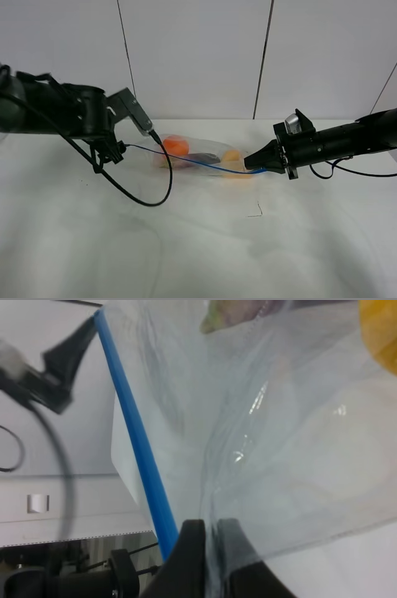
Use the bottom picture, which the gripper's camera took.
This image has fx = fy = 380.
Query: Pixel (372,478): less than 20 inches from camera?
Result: Yes.
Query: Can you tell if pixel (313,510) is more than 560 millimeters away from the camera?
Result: No.
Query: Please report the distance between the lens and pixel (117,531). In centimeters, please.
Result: 148.2
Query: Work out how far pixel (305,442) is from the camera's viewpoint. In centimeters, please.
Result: 28.2
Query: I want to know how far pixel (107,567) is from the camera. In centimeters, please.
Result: 63.3
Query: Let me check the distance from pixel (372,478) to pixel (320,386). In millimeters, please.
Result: 76
